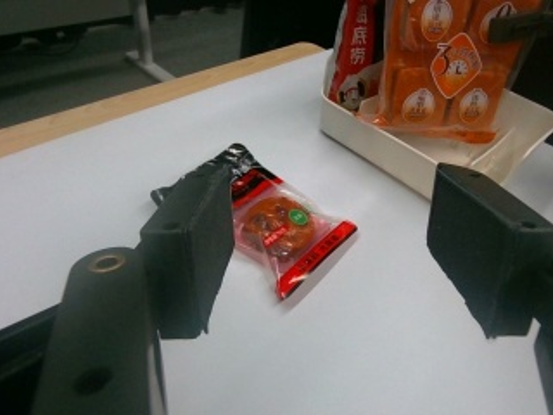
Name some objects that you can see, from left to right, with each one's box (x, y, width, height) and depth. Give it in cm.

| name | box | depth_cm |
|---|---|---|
| red snack bag | [209, 144, 147, 155] | 31.3 |
| red snack bag | [327, 0, 53, 111] | 41.0 |

